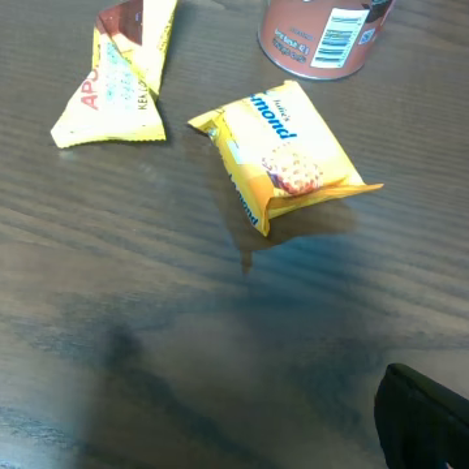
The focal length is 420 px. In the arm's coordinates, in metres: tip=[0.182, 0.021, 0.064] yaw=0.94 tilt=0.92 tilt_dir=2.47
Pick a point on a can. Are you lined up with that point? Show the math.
Can: at (322, 31)
Going straight down, the gripper lands at: (168, 409)
Error right in the image ≈ 0.075 m
Error up in the image ≈ 0.176 m
Image right, in the arm's axes = (cos(yaw), sin(yaw)) = (cos(0.94), sin(0.94)) = (0.590, 0.808)
Image up, in the arm's axes = (-sin(yaw), cos(yaw)) = (-0.808, 0.590)
Move = error right · image right + error up · image up = 0.075 · (0.590, 0.808) + 0.176 · (-0.808, 0.590) = (-0.098, 0.164) m
Target = tip + move = (0.182, 0.021) + (-0.098, 0.164) = (0.084, 0.185) m
Distance to move = √((-0.098)² + 0.164²) = 0.191 m
Lined up (within 0.02 m)? 0.191 ≥ 0.02, so no
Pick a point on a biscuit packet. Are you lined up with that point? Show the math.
Biscuit packet: at (284, 154)
Going straight down, the gripper lands at: (168, 409)
Error right in the image ≈ 0.049 m
Error up in the image ≈ 0.104 m
Image right, in the arm's axes = (cos(yaw), sin(yaw)) = (cos(0.94), sin(0.94)) = (0.590, 0.808)
Image up, in the arm's axes = (-sin(yaw), cos(yaw)) = (-0.808, 0.590)
Move = error right · image right + error up · image up = 0.049 · (0.590, 0.808) + 0.104 · (-0.808, 0.590) = (-0.055, 0.101) m
Target = tip + move = (0.182, 0.021) + (-0.055, 0.101) = (0.127, 0.122) m
Distance to move = √((-0.055)² + 0.101²) = 0.115 m
Lined up (within 0.02 m)? 0.115 ≥ 0.02, so no
